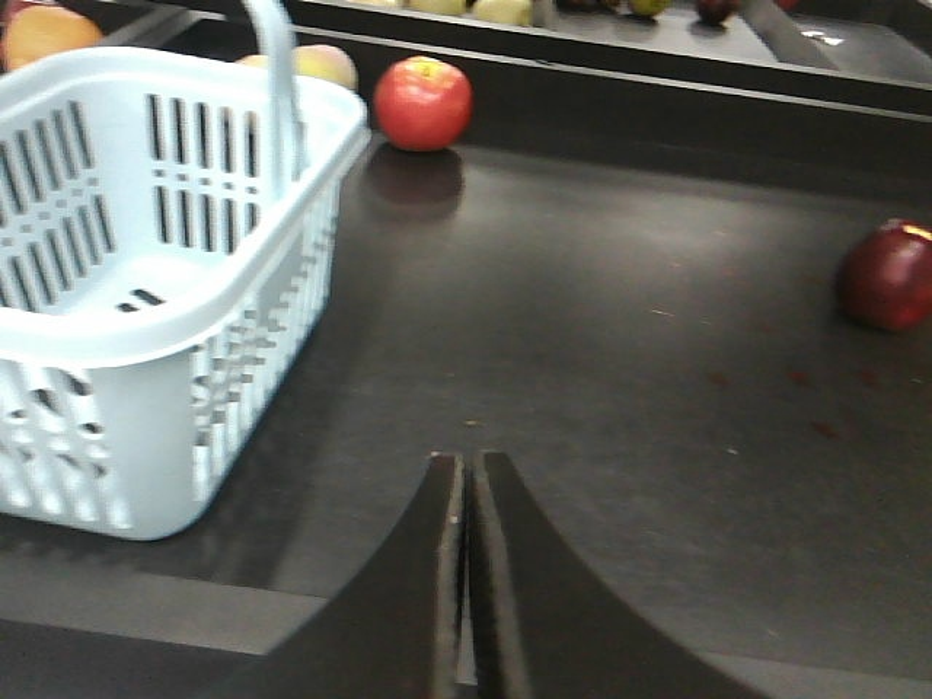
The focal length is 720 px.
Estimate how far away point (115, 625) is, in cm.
29.0
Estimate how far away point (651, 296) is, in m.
0.60
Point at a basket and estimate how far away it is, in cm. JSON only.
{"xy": [147, 423], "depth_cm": 30.2}
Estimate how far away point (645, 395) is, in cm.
49.2
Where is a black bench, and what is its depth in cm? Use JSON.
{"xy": [612, 379], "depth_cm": 50.3}
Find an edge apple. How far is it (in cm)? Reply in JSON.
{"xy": [889, 275], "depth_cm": 54.9}
